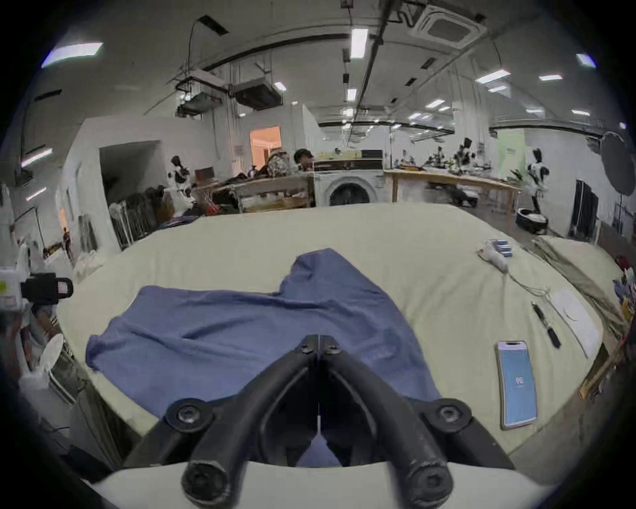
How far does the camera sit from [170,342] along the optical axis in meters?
0.266

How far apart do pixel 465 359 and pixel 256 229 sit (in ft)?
2.716

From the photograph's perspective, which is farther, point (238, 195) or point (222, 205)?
point (222, 205)

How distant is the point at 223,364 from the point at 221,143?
22.496 feet

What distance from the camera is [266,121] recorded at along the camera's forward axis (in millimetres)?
5277

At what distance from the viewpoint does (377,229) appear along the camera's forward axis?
693mm

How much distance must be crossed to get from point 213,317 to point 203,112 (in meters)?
7.155

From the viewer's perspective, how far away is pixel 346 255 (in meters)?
0.522

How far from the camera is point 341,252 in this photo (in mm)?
545

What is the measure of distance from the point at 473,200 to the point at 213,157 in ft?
24.854

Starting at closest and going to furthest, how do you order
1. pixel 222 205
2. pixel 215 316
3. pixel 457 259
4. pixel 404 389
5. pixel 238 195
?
pixel 404 389
pixel 215 316
pixel 457 259
pixel 238 195
pixel 222 205

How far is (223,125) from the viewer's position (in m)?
4.722

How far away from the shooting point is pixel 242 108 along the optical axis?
5.008 m

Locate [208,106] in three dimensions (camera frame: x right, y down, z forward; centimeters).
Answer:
(-347.1, -469.2, 407.1)

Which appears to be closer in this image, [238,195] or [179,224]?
[179,224]

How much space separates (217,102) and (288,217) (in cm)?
633.7

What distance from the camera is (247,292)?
0.405 m

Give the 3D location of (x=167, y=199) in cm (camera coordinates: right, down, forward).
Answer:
(-388.0, -140.9, 369.7)

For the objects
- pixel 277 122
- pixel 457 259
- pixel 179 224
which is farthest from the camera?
pixel 277 122

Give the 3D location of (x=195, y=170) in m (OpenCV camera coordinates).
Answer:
(-3.567, -2.456, 4.388)

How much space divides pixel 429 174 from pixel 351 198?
74.2 centimetres

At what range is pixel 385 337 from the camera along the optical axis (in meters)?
0.271

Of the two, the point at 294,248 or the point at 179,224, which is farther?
the point at 179,224
